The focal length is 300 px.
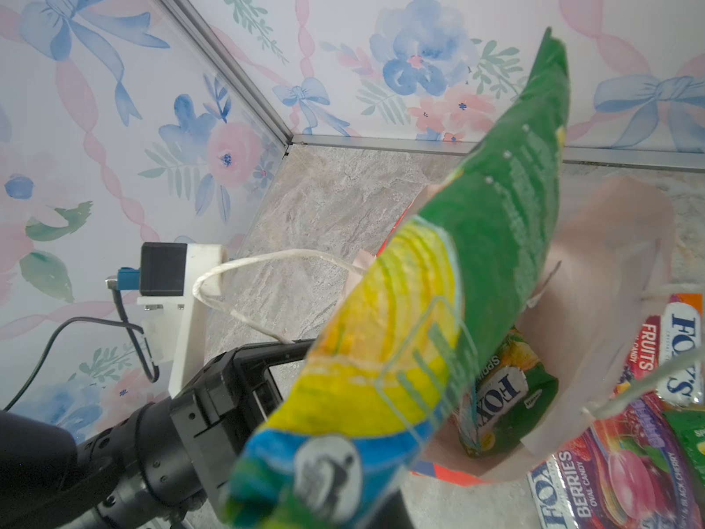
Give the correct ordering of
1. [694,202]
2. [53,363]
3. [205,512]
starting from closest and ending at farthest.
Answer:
1. [205,512]
2. [694,202]
3. [53,363]

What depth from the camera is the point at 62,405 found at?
20.25 inches

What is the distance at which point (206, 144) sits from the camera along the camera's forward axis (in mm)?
625

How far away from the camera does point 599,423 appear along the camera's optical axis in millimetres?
301

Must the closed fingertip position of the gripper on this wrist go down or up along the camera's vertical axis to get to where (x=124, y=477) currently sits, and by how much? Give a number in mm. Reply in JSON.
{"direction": "down", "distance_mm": 57}

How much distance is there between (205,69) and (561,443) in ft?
2.425

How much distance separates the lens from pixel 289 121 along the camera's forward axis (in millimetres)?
718

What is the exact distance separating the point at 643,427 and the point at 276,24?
691mm

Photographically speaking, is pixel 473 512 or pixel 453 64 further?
pixel 453 64

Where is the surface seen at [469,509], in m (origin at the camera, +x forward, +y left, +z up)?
(0.346, -0.138, -0.270)

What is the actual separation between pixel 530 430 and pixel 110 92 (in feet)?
2.321

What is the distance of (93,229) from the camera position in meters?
0.495

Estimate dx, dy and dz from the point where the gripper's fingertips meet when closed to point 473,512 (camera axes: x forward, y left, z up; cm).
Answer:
(25.0, -14.1, -22.1)

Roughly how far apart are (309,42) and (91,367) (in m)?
0.653

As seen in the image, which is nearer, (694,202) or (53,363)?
(694,202)

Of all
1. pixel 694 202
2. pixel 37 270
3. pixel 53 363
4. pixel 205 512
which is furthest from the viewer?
pixel 53 363

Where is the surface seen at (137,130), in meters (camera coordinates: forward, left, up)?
(0.520, 0.371, 0.218)

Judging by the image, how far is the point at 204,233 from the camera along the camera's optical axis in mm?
660

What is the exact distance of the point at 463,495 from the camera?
35.3 centimetres

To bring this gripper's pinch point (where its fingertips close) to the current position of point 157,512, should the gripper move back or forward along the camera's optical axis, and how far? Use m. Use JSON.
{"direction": "back", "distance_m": 0.034}

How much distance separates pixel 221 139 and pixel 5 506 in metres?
0.648

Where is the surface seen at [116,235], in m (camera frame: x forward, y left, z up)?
(0.525, 0.410, 0.048)

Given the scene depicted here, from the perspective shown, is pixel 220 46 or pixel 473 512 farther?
pixel 220 46

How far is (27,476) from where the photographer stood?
130 mm

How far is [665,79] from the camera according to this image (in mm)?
332

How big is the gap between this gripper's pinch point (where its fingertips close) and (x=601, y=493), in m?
0.341

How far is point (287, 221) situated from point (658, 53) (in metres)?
0.586
